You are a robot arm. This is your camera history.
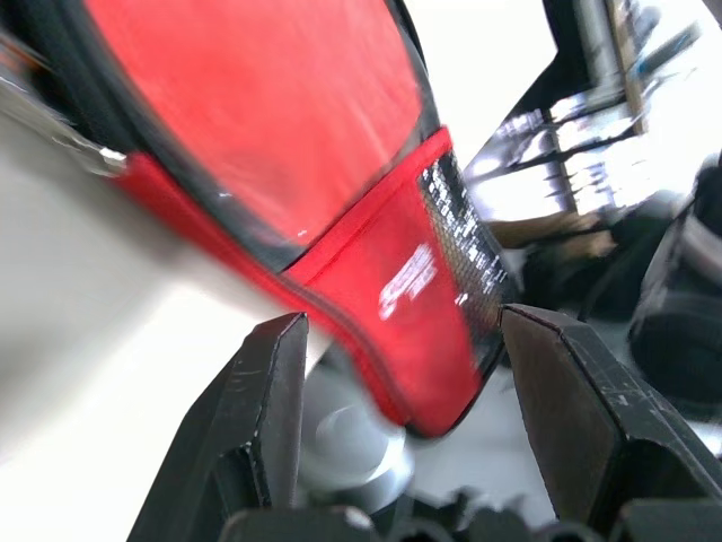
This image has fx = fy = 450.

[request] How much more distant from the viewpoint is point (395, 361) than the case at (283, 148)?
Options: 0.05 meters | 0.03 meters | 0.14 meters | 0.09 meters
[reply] 0.03 meters
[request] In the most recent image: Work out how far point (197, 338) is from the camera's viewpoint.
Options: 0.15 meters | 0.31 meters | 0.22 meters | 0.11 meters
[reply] 0.15 meters
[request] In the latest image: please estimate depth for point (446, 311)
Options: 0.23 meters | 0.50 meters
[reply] 0.23 meters
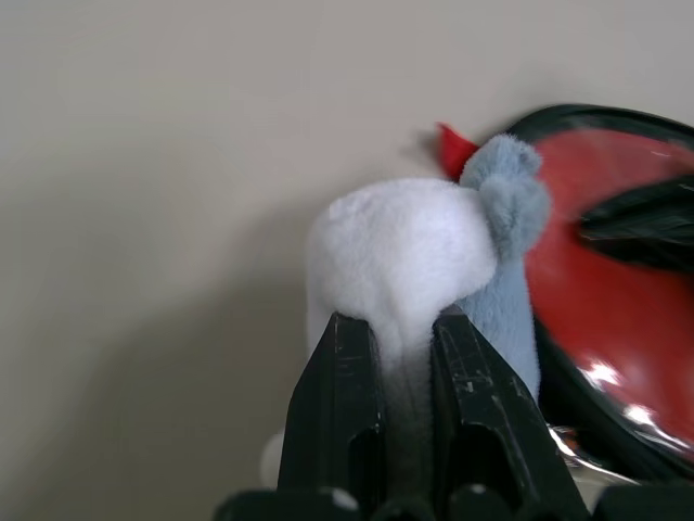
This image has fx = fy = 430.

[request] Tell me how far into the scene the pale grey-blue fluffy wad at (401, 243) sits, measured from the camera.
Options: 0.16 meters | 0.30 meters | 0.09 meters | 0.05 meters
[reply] 0.09 meters
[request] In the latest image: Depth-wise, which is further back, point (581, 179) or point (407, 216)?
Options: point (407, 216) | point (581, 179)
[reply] point (581, 179)
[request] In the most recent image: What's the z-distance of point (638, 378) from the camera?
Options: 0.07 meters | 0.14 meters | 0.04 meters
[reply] 0.14 meters
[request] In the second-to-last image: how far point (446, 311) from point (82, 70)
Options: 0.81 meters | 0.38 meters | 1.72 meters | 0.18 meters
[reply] 0.18 meters
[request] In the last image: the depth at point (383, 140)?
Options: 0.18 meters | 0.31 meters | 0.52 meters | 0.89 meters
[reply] 0.18 meters
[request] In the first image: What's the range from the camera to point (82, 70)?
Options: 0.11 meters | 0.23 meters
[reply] 0.11 meters
